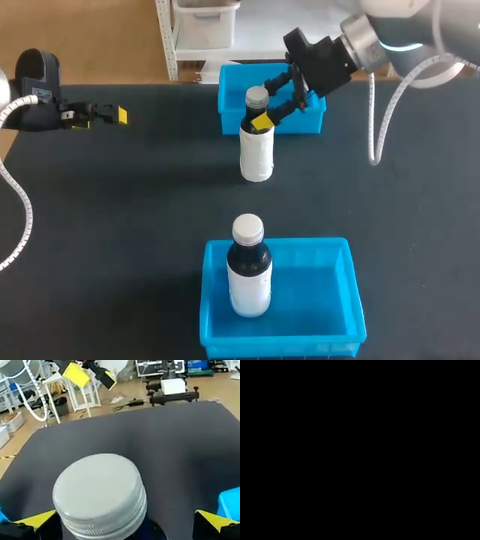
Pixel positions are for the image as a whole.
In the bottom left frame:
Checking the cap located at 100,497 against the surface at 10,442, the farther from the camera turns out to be the surface at 10,442.
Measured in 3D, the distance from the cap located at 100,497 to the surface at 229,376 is 4.01 metres.
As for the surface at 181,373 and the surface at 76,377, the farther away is the surface at 181,373.
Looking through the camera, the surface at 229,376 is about 3.03 metres away.
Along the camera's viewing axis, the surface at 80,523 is 0.07 metres out.
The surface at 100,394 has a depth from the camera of 3.33 metres.
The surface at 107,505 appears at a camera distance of 0.07 metres.
